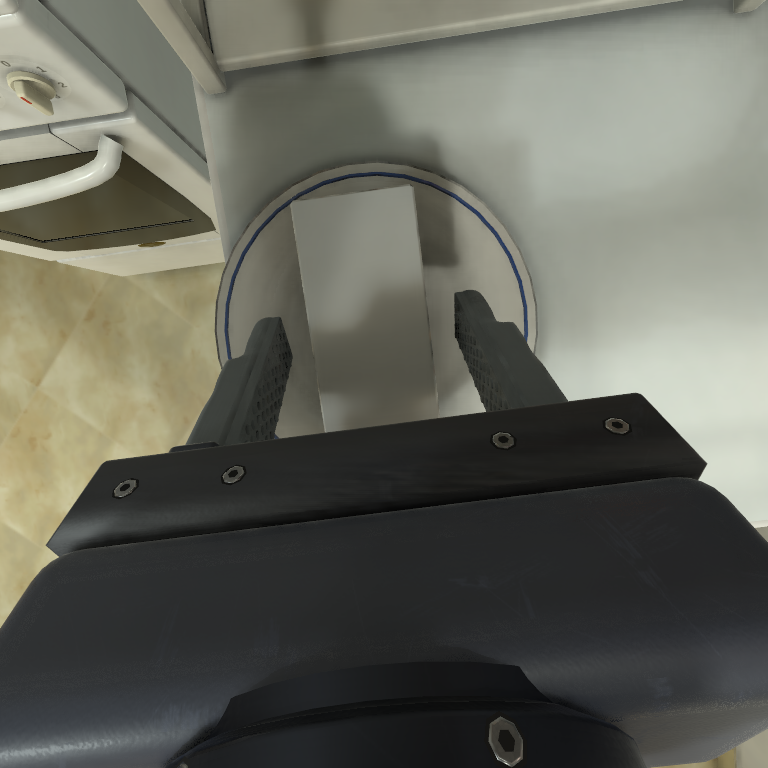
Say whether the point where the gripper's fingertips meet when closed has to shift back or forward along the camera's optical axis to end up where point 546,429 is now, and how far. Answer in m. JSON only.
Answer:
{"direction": "back", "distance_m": 0.089}

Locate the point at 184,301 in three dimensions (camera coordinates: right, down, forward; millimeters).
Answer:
(-612, -253, 1200)

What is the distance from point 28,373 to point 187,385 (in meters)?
0.504

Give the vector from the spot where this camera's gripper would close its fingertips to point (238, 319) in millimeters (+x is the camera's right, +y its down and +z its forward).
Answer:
(-76, -12, 57)

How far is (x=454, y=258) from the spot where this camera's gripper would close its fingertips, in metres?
0.085

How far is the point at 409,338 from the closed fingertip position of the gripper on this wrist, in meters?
0.023

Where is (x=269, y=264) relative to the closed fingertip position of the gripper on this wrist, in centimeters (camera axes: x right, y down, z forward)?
(-5.8, -4.2, 5.4)

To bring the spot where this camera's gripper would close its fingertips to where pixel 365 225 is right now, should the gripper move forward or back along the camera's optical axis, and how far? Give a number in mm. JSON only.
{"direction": "back", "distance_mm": 21}

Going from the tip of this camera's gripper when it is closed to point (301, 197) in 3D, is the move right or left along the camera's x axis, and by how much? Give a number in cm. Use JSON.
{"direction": "left", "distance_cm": 3.9}

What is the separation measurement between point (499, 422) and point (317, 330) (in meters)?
0.089

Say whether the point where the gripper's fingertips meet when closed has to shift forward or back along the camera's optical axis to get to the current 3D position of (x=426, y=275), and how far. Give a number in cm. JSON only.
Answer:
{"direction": "forward", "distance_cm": 6.3}

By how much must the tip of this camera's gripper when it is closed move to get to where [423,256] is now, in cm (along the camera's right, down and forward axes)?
(2.8, -4.8, 6.1)

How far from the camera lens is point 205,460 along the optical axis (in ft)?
0.253

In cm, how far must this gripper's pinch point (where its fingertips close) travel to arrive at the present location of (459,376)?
8.6

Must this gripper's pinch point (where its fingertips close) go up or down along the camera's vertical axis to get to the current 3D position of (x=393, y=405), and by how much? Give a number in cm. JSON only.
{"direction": "down", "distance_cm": 3.2}

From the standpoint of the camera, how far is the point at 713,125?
21.7cm

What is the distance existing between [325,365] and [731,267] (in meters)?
0.245

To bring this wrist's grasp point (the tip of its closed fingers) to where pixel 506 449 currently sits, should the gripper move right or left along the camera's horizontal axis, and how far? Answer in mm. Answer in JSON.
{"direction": "right", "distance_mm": 28}

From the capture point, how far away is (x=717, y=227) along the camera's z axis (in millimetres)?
224

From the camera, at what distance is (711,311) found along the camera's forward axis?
9.04 inches
